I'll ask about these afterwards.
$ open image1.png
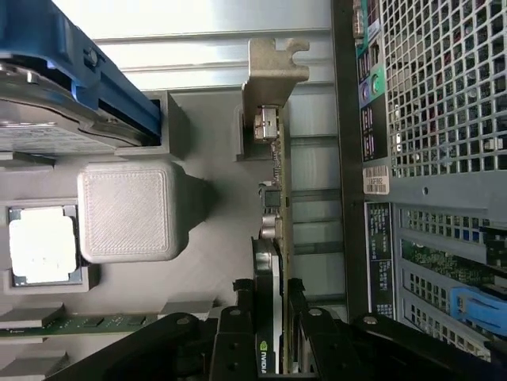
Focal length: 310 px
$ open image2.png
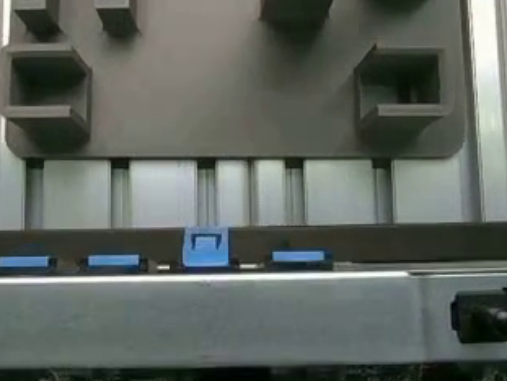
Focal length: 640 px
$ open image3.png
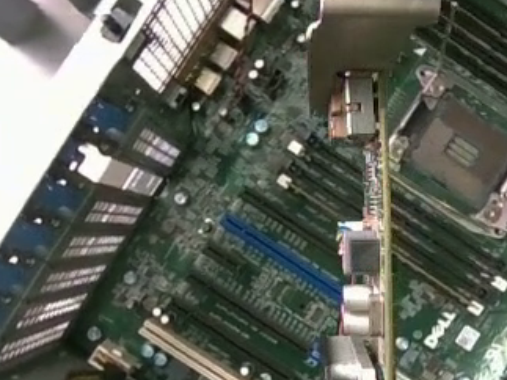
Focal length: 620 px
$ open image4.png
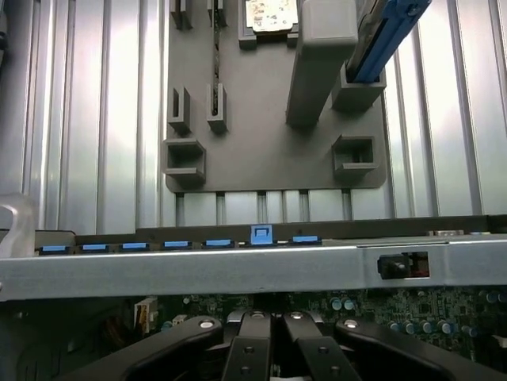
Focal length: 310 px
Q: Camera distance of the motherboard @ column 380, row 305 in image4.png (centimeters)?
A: 26.0
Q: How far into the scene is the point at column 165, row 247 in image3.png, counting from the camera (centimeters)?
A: 39.2
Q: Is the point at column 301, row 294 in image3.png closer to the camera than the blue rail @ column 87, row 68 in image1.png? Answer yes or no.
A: no
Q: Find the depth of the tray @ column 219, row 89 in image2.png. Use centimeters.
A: 29.2
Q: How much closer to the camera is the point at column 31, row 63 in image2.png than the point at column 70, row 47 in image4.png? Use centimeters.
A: 7.4
